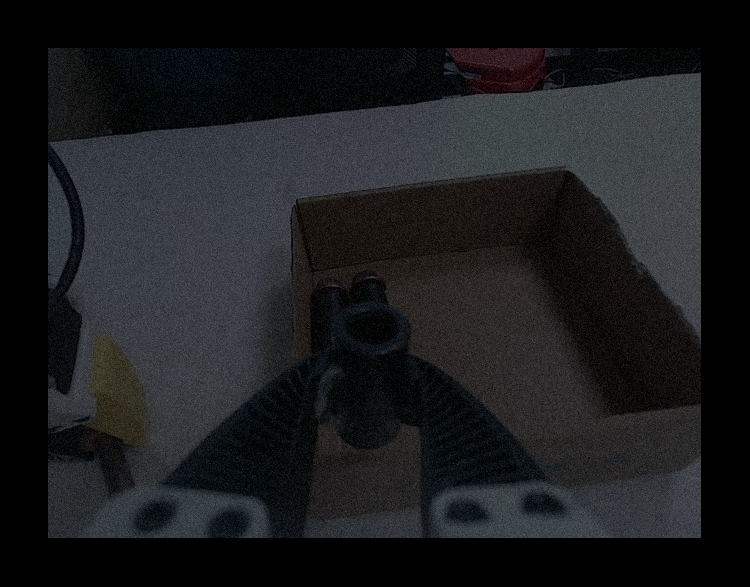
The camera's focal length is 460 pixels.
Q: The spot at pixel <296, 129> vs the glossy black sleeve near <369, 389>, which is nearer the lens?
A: glossy black sleeve near <369, 389>
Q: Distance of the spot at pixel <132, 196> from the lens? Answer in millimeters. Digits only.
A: 361
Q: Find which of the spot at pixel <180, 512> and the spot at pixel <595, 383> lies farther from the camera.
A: spot at pixel <595, 383>
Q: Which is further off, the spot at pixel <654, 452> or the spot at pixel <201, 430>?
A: spot at pixel <201, 430>
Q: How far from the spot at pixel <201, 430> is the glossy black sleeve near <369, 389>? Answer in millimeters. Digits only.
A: 143
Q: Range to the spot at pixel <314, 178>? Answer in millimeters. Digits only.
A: 363
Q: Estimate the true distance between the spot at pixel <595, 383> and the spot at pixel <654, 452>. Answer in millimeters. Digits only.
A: 49
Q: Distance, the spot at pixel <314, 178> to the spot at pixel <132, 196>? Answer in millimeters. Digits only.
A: 143
